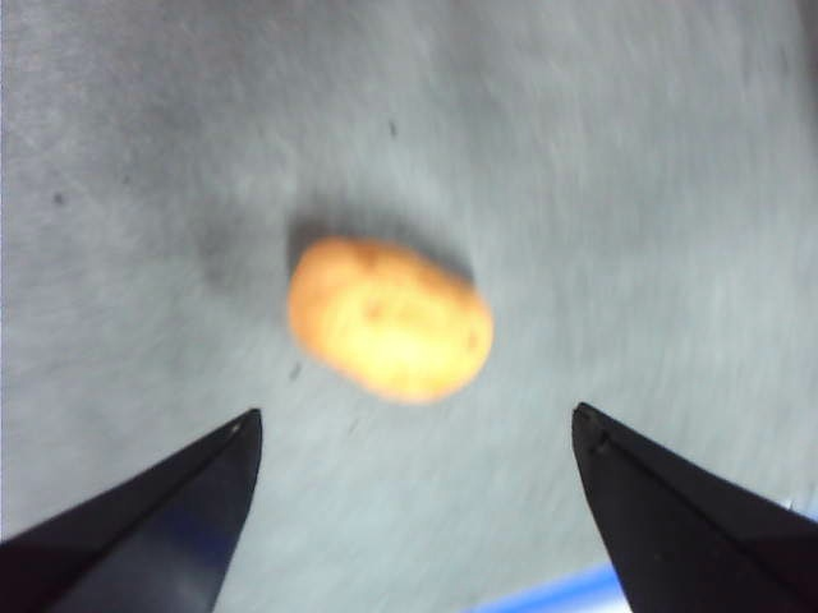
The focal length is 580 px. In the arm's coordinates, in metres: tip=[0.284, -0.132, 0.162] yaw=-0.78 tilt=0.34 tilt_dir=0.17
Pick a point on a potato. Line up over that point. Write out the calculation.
Potato: pixel (376, 312)
Where the gripper would land: (367, 355)
Error right in the image ≈ 0.004 m
Error up in the image ≈ 0.017 m
Image right, in the arm's axes = (cos(yaw), sin(yaw)) = (cos(-0.78), sin(-0.78)) = (0.711, -0.703)
Image up, in the arm's axes = (-sin(yaw), cos(yaw)) = (0.703, 0.711)
Move = error right · image right + error up · image up = 0.004 · (0.711, -0.703) + 0.017 · (0.703, 0.711) = (0.015, 0.009) m
New position = tip + move = (0.284, -0.132) + (0.015, 0.009) = (0.299, -0.123) m
Distance to move = √(0.015² + 0.009²) = 0.017 m
Lined up before moving (within 0.02 m)? 0.017 < 0.02, so yes
